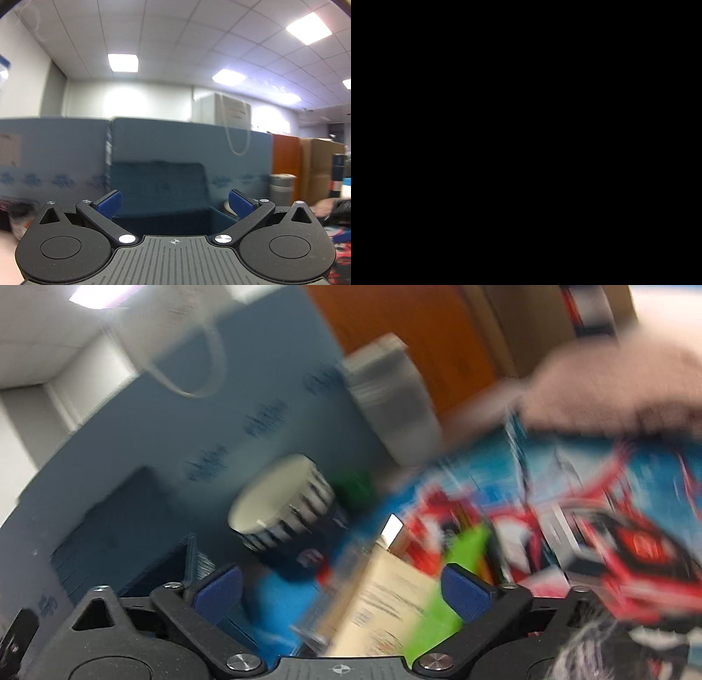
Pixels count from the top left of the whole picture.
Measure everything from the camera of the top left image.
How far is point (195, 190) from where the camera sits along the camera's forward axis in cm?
33.5

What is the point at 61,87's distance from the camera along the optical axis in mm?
2967

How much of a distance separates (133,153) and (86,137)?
0.110m

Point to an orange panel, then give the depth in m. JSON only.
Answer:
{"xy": [285, 158], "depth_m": 0.519}

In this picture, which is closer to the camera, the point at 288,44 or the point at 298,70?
the point at 288,44

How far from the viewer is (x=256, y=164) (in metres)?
0.435

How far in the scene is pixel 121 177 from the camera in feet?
0.958

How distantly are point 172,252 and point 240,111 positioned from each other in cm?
45.9

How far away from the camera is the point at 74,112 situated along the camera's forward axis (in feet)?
11.034

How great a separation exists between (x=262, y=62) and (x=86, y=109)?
399.4 centimetres

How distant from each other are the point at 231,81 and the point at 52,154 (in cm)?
407.6

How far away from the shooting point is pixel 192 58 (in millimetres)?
2705

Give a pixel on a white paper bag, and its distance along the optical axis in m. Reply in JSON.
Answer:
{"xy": [232, 114], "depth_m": 0.426}

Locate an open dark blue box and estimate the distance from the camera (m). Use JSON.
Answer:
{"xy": [166, 217], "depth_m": 0.292}

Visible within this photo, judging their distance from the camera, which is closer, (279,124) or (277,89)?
(277,89)

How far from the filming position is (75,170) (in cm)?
29.8

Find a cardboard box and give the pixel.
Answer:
(318, 166)

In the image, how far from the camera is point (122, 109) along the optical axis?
3.668 m

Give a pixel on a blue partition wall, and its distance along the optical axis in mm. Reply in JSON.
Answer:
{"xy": [66, 153], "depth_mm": 289}

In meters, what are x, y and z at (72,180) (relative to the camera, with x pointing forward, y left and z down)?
(0.296, 0.221, 0.062)

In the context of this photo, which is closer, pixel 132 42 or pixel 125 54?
pixel 132 42

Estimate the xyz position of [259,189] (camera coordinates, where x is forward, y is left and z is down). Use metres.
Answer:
(0.442, -0.249, 0.112)
